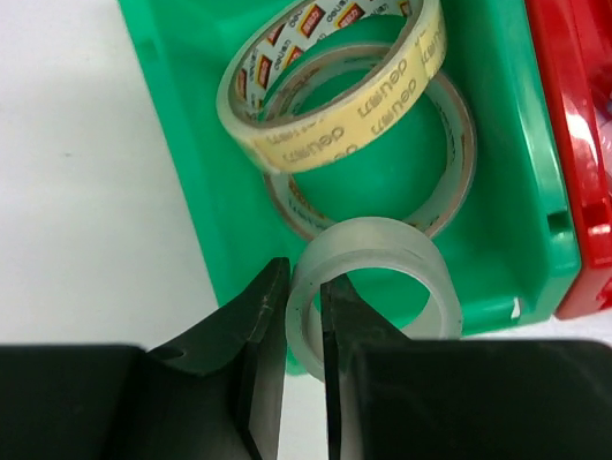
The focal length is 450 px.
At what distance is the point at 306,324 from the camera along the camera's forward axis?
0.430 ft

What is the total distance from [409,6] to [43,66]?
0.190 meters

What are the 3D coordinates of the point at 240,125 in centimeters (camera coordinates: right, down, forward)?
(-2.2, -3.6, 15.3)

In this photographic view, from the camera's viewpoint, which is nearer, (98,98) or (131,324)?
(98,98)

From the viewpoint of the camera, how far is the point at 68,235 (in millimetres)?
253

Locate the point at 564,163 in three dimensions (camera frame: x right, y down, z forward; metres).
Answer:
(0.078, -0.020, 0.132)

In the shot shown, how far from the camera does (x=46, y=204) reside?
252 millimetres

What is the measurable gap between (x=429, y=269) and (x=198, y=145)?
85 mm

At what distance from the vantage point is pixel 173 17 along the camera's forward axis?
15.7 centimetres

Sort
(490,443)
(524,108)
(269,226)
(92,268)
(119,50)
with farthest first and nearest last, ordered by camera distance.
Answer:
1. (92,268)
2. (119,50)
3. (269,226)
4. (524,108)
5. (490,443)

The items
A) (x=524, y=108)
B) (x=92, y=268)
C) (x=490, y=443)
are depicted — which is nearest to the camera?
(x=490, y=443)

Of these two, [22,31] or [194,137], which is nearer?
[194,137]

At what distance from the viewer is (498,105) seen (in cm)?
14.3

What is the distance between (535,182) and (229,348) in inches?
4.20

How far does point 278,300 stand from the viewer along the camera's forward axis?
11.3cm

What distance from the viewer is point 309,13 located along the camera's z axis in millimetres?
192

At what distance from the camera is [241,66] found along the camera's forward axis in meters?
0.180

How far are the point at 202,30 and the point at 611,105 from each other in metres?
0.170

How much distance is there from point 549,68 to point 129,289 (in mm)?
226

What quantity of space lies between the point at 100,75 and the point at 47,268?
11.3cm

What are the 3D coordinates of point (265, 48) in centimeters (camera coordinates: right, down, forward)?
(-1.7, -7.7, 18.9)

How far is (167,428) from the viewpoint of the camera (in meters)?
0.046
